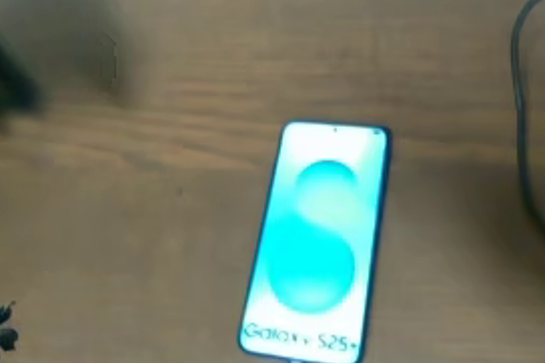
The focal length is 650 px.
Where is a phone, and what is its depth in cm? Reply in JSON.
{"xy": [303, 325], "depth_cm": 39.1}
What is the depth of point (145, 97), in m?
0.51
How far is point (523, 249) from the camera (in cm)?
39.7
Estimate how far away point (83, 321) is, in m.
0.42
